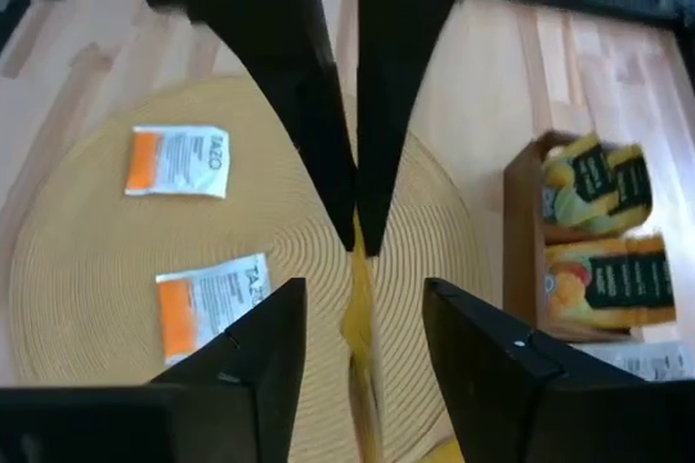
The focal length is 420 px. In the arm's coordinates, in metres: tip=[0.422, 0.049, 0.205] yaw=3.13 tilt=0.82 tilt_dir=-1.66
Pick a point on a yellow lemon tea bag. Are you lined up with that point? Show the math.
Yellow lemon tea bag: pixel (609, 291)
Going straight down, the gripper lands at: (324, 388)
Gap right in the image ≈ 0.201 m
Gap up in the image ≈ 0.062 m
Image right, in the arm's axes = (cos(yaw), sin(yaw)) = (cos(3.13), sin(3.13)) = (-1.000, 0.012)
Image up, in the arm's axes = (-sin(yaw), cos(yaw)) = (-0.012, -1.000)
Move = gap right · image right + gap up · image up = 0.201 · (-1.000, 0.012) + 0.062 · (-0.012, -1.000) = (-0.202, -0.060) m
Target = tip + move = (0.422, 0.049) + (-0.202, -0.060) = (0.220, -0.011) m
Distance to move = √((-0.202)² + (-0.060)²) = 0.211 m
Lined up (within 0.02 m)? 0.211 ≥ 0.02, so no
